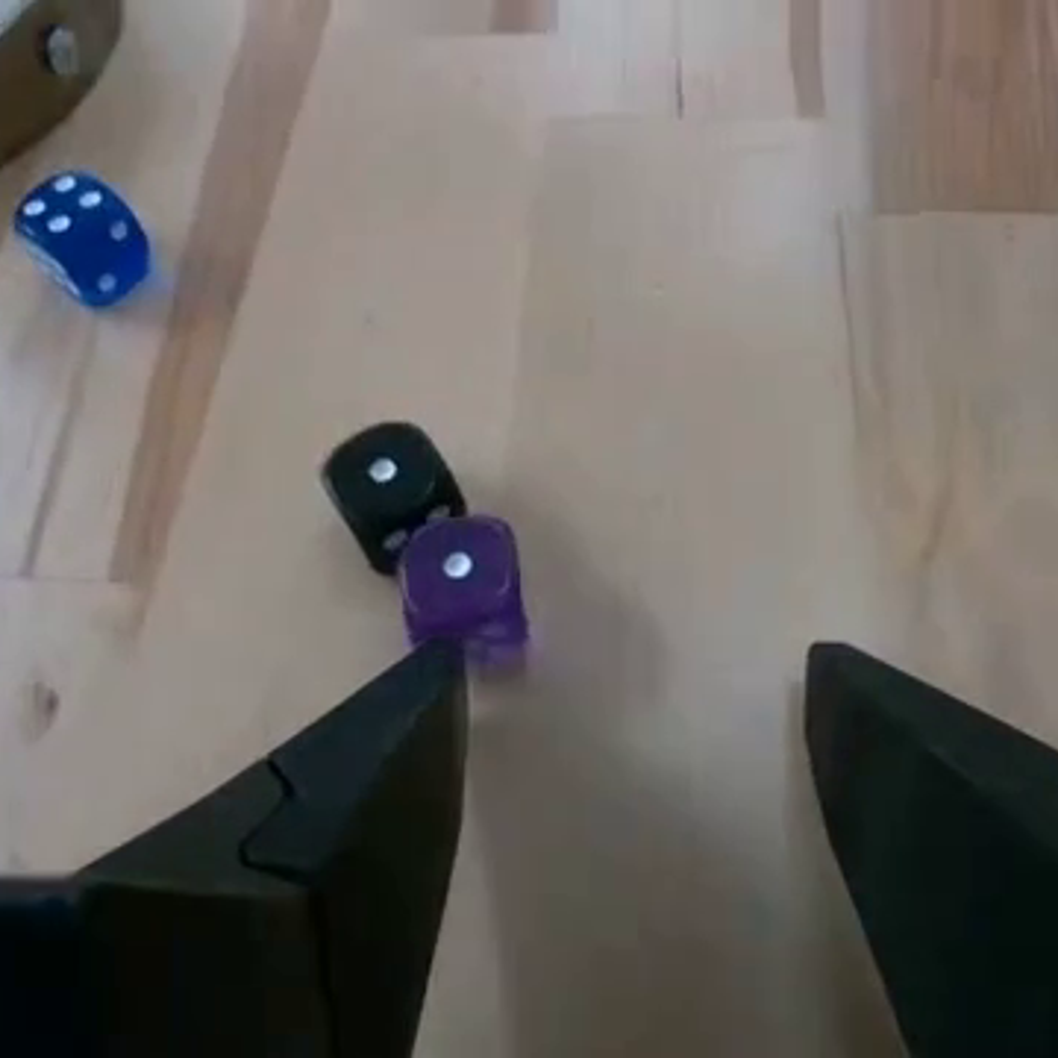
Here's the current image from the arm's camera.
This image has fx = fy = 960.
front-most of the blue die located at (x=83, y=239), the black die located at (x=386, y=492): black die
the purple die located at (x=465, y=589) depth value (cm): 10.4
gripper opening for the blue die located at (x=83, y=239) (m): 0.014
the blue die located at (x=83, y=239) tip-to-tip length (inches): 0.8
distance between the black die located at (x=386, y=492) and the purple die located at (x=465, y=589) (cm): 1.6
